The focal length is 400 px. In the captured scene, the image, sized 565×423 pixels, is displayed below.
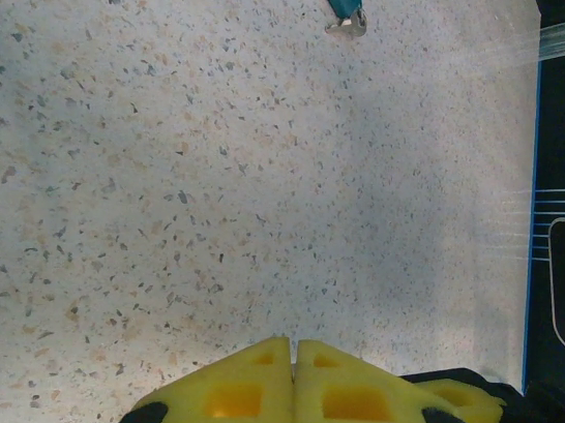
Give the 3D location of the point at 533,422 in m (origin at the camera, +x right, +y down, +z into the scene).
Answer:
(0.077, 0.064, 0.120)

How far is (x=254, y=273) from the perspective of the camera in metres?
0.17

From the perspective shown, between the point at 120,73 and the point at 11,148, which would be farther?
the point at 120,73

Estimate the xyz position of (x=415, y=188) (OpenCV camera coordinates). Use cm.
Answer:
(9.7, -1.7, 29.2)

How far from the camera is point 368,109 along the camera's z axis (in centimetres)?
24.4

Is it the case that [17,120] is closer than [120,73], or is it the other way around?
[17,120]

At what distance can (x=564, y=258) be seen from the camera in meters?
0.12

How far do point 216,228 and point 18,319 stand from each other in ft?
0.23

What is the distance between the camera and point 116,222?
12.9 centimetres

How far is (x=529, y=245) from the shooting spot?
56.7 cm

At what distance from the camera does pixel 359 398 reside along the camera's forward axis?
0.07 meters

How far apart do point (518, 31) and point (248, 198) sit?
21.01 inches

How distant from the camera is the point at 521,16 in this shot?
53.4cm

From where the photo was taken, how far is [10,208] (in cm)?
10.8

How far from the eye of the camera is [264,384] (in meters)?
0.07

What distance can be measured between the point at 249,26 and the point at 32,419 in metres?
0.16

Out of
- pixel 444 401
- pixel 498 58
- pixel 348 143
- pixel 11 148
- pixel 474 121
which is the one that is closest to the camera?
pixel 444 401

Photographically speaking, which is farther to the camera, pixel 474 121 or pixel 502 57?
pixel 502 57

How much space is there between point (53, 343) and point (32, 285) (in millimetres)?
18

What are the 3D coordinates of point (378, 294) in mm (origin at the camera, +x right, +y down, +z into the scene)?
(60, 52, 251)

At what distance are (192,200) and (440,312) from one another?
255mm

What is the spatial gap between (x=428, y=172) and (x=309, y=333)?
0.567 feet

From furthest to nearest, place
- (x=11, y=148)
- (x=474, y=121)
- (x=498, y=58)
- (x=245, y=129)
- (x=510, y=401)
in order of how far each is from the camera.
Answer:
(x=498, y=58) → (x=474, y=121) → (x=245, y=129) → (x=510, y=401) → (x=11, y=148)
